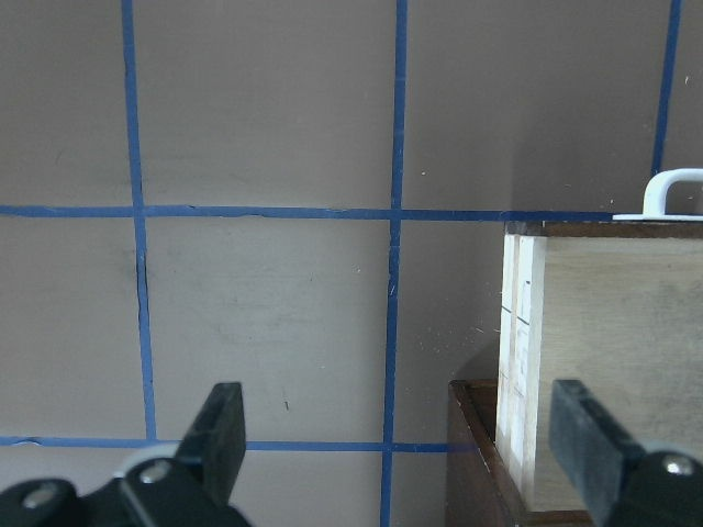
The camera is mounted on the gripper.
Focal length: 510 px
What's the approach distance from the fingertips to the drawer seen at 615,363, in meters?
about 0.207 m
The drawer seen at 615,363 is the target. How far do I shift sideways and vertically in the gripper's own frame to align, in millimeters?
right 170 mm; down 79 mm
